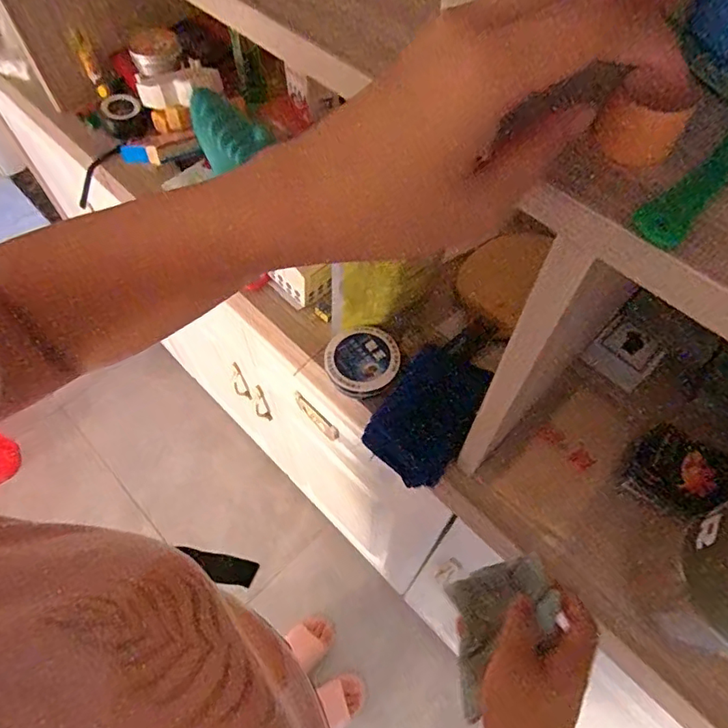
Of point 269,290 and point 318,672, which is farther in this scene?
point 318,672

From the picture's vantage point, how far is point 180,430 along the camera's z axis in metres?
1.555

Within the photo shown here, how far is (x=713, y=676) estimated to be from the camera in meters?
0.407

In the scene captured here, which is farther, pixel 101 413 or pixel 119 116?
pixel 101 413

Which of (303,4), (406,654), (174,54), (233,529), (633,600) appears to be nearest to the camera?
(633,600)

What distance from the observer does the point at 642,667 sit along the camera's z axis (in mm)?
443

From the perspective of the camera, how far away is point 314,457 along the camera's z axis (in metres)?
1.175

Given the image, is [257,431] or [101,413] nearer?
[257,431]

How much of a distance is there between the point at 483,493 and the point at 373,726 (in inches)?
37.83

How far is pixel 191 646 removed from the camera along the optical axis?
21.7 centimetres

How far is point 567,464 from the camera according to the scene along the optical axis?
1.594ft

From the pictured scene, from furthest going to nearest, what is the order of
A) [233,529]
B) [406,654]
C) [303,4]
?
1. [233,529]
2. [406,654]
3. [303,4]

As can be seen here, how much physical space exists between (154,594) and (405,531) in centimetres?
97.1

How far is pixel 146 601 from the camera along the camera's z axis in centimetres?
21.3

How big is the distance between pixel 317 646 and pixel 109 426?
0.868m

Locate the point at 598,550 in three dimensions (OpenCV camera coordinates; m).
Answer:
(0.204, 0.162, 0.450)

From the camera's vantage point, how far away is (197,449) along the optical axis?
154.1 centimetres

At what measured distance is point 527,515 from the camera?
46.7cm

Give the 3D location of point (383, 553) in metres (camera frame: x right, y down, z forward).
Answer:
(0.043, 0.416, 1.133)

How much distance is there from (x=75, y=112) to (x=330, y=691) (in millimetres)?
1246

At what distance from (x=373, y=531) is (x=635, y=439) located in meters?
0.760

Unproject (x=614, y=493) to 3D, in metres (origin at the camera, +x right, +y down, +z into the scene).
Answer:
(0.227, 0.117, 0.470)

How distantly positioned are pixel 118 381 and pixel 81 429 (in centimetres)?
17.6
